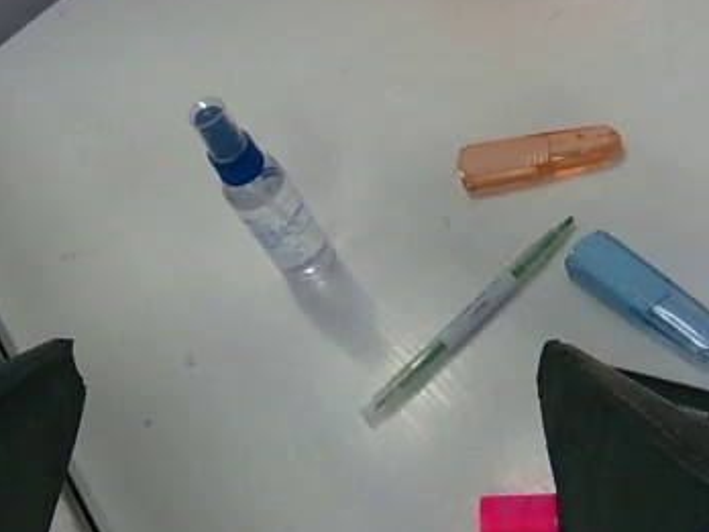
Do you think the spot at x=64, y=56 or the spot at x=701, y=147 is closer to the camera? the spot at x=701, y=147
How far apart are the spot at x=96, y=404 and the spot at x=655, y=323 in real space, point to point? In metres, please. ~0.297 meters
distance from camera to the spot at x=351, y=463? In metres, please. ~0.382 meters
